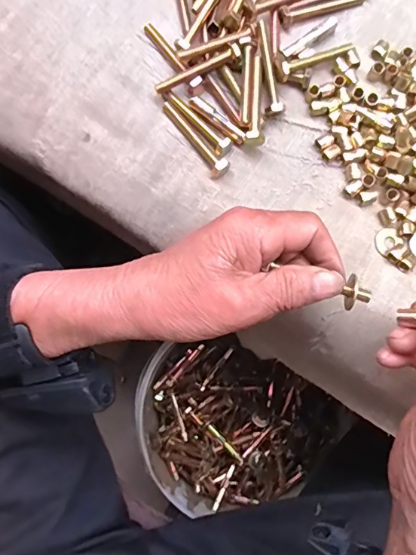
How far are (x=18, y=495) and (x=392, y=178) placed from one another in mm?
367

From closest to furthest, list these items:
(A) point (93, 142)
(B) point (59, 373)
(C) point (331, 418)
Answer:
(B) point (59, 373)
(A) point (93, 142)
(C) point (331, 418)

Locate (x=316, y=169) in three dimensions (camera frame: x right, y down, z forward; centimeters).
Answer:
(7.8, -7.7, 30.8)

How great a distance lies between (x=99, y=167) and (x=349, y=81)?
0.624 ft

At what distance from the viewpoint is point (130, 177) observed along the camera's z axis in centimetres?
31.5

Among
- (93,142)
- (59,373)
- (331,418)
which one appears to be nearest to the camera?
(59,373)

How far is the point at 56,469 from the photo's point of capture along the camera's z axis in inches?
15.15

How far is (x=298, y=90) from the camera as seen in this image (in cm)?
31.4

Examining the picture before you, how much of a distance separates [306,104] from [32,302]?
227 millimetres

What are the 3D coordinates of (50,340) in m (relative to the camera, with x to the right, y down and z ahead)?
(-0.086, 0.034, 0.253)

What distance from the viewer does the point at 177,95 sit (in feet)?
1.028

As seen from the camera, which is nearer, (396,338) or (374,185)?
(396,338)

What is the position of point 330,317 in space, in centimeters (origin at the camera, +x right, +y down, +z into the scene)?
(8.4, 2.7, 29.8)

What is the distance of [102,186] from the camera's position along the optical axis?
1.045ft

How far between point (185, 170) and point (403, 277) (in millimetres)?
169

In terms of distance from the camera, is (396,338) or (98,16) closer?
(396,338)

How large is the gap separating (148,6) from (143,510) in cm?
47.8

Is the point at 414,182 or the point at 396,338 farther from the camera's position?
the point at 414,182

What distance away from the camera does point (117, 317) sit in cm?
23.9

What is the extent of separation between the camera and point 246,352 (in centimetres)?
58.4

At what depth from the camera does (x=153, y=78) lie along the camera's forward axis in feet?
1.062

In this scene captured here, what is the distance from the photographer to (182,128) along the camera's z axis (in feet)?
1.034

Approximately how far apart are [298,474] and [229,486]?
91 mm
